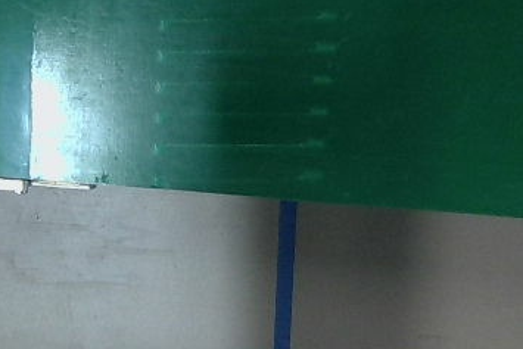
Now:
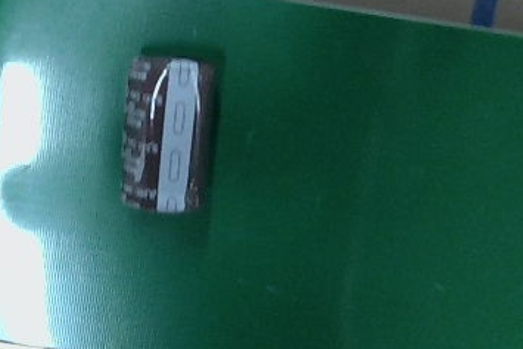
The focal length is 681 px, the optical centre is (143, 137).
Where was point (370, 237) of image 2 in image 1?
[200, 58]
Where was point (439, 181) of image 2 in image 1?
[249, 6]
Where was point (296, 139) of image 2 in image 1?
out of view
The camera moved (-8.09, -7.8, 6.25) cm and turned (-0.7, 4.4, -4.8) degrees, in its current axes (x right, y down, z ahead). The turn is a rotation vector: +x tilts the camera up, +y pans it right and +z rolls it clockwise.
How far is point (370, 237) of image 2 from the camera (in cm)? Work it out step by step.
Same point in image 1: (200, 58)
Lens distortion: small
Without the rotation = (200, 58) rotated by (0.7, -4.4, 4.8) degrees = (154, 53)
Parallax in x = 154 - 370 = -216 px
Pixels from centre = 154 - 143 = 11 px
Depth = (focal length * move right - pixels from centre * move ahead) / parallax = (681 * (-8.09) - 11 * 6.25) / (-216) = (-5509.29 - 68.75) / (-216) = -5578.04 / (-216) = 25.8 cm
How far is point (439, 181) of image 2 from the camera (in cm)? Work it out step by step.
Same point in image 1: (249, 6)
Lens distortion: small
Without the rotation = (249, 6) rotated by (0.7, -4.4, 4.8) degrees = (207, 6)
Parallax in x = 207 - 439 = -232 px
Pixels from centre = 207 - 143 = 64 px
Depth = (focal length * move right - pixels from centre * move ahead) / parallax = (681 * (-8.09) - 64 * 6.25) / (-232) = (-5509.29 - 400) / (-232) = -5909.29 / (-232) = 25.5 cm
